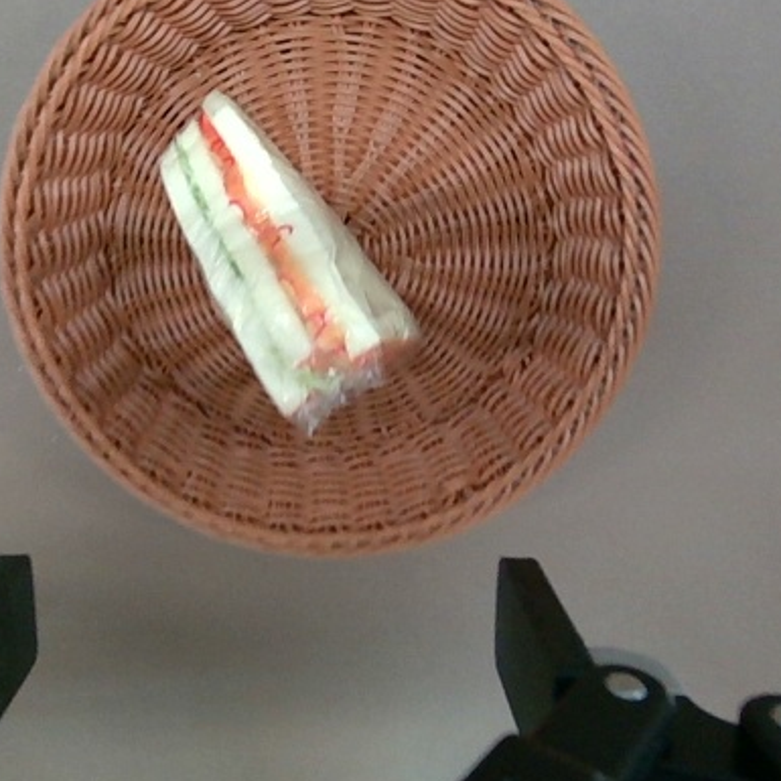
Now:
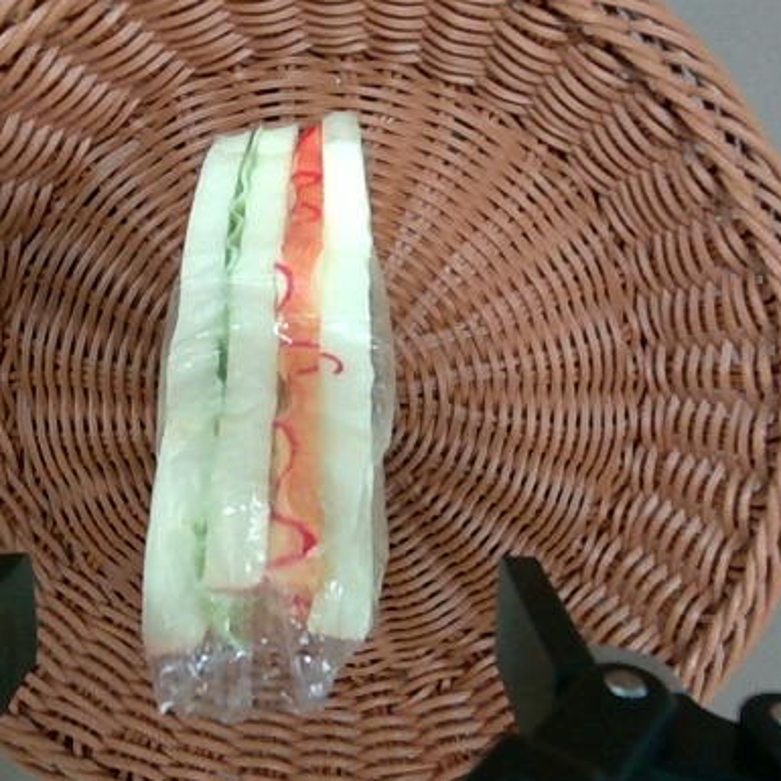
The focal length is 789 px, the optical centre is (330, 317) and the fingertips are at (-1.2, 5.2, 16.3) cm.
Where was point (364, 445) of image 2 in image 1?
[324, 255]
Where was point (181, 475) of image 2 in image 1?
[249, 333]
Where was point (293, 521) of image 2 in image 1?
[312, 313]
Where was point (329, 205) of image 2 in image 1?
[234, 150]
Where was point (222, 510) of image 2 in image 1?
[277, 333]
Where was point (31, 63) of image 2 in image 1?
[53, 147]
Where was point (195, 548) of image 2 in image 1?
[277, 359]
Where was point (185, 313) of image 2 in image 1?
[203, 260]
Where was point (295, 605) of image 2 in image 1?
[337, 351]
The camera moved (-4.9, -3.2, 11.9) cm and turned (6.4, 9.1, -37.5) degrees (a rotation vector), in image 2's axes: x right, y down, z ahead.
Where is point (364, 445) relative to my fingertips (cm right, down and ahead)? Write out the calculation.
In image 1: (324, 255)
Lens distortion: small
Corrected for the turn = (324, 255) rotated by (-6.4, -9.1, 37.5) degrees = (218, 306)
Parallax in x = 218 - 364 = -146 px
Pixels from centre = 218 - 330 = -112 px
Depth = (focal length * move right - pixels from centre * move ahead) / parallax = (789 * (-4.9) - (-112) * 11.9) / (-146) = (-3866.1 - (-1332.8)) / (-146) = -2533.3 / (-146) = 17.4 cm
Right of the camera = (x - centre x) * depth / focal length = (364 - 330) * 17.4 / 789 = 0.7 cm
Down from the camera = (y - centre y) * depth / focal length = (445 - 317) * 17.4 / 789 = 2.8 cm
Offset = (right, down, depth) - fingertips = (0.7, 2.8, 17.4) - (-1.2, 5.2, 16.3) = (1.9, -2.4, 1.1) cm
Between the fingers? no
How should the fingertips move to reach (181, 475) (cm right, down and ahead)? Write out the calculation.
In image 1: (249, 333)
Lens distortion: small
Corrected for the turn = (249, 333) rotated by (-6.4, -9.1, 37.5) degrees = (106, 322)
Parallax in y = 322 - 475 = -153 px
Pixels from centre = 322 - 317 = 5 px
Depth = (focal length * move down - pixels from centre * move ahead) / parallax = (789 * (-3.2) - 5 * 11.9) / (-153) = (-2524.8 - 59.5) / (-153) = -2584.3 / (-153) = 16.9 cm
Right of the camera = (x - centre x) * depth / focal length = (181 - 330) * 16.9 / 789 = -3.2 cm
Down from the camera = (y - centre y) * depth / focal length = (475 - 317) * 16.9 / 789 = 3.4 cm
Offset = (right, down, depth) - fingertips = (-3.2, 3.4, 16.9) - (-1.2, 5.2, 16.3) = (-2.0, -1.8, 0.6) cm
Between the fingers? maybe
